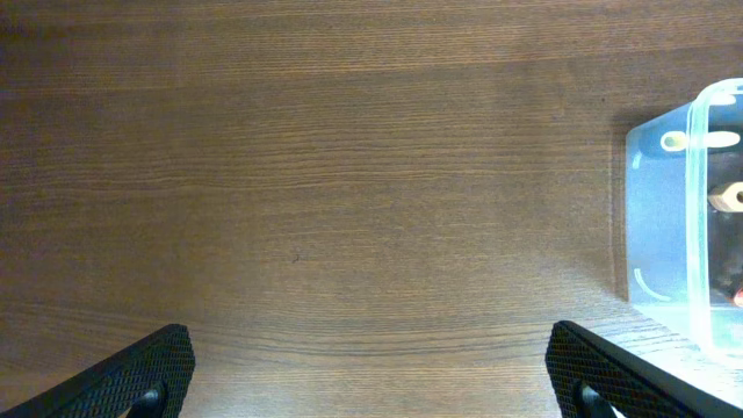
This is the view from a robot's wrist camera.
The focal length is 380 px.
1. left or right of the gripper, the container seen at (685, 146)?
With respect to the fingers, the container seen at (685, 146) is located on the right.
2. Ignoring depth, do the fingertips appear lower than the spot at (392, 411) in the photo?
No.
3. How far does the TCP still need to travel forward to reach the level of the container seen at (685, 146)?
The along-axis distance from the fingertips to the container seen at (685, 146) works out to 6.8 in.
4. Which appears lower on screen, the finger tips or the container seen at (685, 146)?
The finger tips are lower in the shot.
